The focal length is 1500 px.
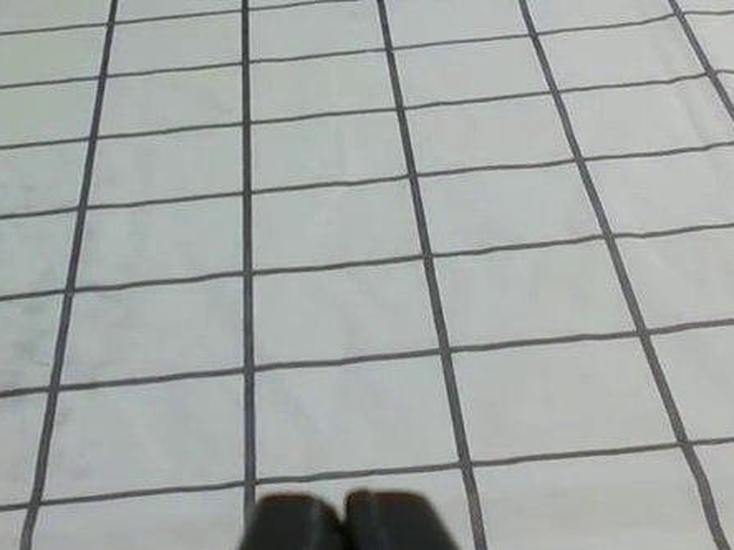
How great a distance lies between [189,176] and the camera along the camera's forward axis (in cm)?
44.8

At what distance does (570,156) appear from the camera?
44.5 centimetres

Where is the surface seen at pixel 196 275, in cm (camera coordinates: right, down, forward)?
(-4.6, 0.0, 40.7)

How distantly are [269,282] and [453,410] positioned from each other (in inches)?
2.82

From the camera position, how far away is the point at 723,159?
17.31 inches

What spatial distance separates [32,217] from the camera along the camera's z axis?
43.5 centimetres

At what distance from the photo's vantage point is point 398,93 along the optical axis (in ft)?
1.577

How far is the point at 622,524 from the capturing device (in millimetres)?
326

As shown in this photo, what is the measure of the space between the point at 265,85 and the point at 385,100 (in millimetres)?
41

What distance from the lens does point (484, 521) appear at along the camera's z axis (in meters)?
0.325

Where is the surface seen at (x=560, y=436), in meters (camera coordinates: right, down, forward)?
(0.044, 0.037, 0.349)

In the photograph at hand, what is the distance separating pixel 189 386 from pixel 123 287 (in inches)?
1.88

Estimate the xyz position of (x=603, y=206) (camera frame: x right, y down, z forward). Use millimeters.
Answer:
(66, -19, 423)

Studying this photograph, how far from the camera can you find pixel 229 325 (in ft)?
1.274

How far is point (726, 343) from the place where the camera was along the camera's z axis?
373mm
